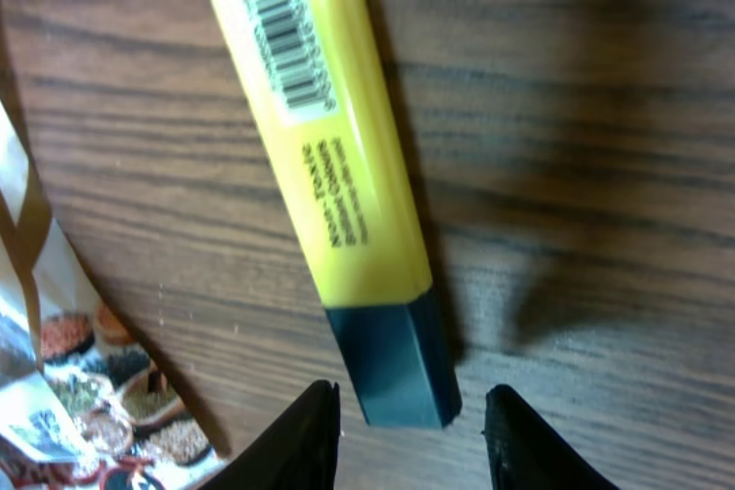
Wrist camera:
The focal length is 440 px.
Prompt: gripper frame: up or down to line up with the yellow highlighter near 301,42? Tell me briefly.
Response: It's up in the gripper's frame.

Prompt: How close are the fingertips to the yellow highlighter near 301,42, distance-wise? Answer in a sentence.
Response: From the fingertips, the distance to the yellow highlighter near 301,42 comes to 7.4 cm.

